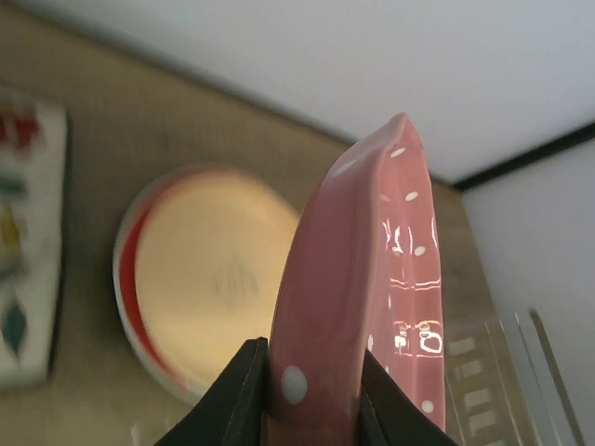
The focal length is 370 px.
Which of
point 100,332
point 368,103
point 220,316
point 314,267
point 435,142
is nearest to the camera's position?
point 314,267

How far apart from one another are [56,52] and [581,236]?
3.017 feet

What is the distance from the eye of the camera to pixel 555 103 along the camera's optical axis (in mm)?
649

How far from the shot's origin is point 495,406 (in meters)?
0.651

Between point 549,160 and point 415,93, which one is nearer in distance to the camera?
point 415,93

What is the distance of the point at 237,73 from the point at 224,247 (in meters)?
0.252

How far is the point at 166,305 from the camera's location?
288 millimetres

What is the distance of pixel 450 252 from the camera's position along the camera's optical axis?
742 millimetres

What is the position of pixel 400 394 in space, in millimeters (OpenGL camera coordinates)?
(17, -29, -63)

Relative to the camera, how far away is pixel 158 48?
1.371 feet

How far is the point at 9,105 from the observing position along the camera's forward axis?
0.922 feet

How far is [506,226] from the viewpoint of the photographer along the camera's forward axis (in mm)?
851

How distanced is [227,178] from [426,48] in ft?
1.077

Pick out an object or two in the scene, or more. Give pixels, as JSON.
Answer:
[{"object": "pink-red scalloped plate", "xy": [372, 279]}]

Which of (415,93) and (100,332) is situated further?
(415,93)

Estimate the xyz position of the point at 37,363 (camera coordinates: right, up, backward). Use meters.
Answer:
(-0.172, -0.090, -0.235)

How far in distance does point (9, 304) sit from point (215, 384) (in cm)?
24.8

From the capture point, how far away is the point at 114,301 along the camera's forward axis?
0.969 feet
